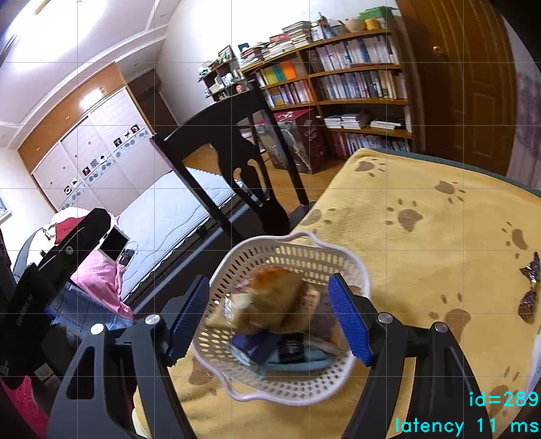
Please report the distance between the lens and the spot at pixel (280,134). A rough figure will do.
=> 0.7 meters
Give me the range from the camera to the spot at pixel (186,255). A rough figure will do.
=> 1.2 meters
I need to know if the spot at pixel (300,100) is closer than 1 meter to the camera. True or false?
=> False
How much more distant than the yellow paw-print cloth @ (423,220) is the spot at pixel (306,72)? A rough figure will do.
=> 1.1 meters
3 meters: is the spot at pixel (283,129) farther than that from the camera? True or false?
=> False
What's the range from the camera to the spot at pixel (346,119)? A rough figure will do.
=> 1.5 meters
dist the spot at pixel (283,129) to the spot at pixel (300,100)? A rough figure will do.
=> 0.4 meters
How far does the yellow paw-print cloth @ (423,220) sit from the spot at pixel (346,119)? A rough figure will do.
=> 1.5 meters
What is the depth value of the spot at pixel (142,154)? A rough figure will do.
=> 3.1 meters
